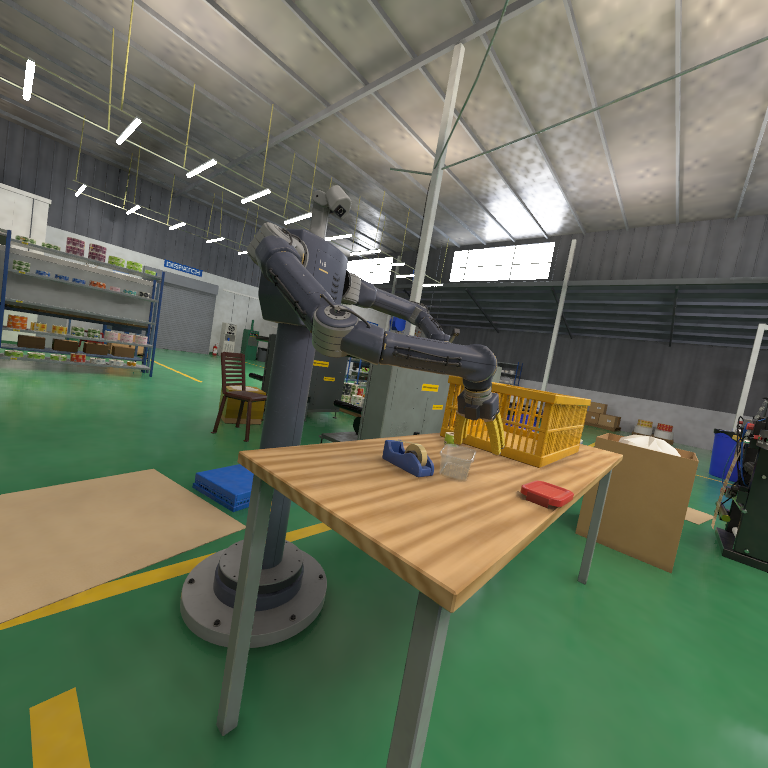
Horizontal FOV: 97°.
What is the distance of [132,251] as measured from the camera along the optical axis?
11.55 metres

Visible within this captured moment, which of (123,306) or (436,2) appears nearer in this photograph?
(436,2)

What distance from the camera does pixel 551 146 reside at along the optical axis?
6.55m

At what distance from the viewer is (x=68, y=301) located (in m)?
5.42

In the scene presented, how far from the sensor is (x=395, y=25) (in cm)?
472.5

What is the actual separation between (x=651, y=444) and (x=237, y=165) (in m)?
11.03

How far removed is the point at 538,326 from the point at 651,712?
1350.5 cm

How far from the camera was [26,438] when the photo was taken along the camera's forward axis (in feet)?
8.04

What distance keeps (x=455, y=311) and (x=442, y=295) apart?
1.32 metres

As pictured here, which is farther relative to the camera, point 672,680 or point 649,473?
point 649,473

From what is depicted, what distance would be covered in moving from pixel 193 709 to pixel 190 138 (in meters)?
10.95

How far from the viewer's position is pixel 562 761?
0.93 metres

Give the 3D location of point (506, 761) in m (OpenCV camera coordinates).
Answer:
(0.326, 1.006, 0.905)

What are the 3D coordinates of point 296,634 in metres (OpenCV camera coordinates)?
(-0.306, 0.876, 1.188)

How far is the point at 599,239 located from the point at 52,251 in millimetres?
11979

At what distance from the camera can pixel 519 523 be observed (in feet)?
2.23

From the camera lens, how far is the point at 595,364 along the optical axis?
12344 mm

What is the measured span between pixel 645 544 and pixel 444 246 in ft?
40.40

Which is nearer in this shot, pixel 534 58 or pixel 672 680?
pixel 672 680

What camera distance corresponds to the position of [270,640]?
1.13m

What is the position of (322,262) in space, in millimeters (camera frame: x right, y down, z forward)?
(-214, -422, 1179)

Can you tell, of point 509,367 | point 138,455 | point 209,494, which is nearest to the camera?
point 209,494

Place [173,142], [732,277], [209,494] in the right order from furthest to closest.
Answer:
[173,142]
[732,277]
[209,494]
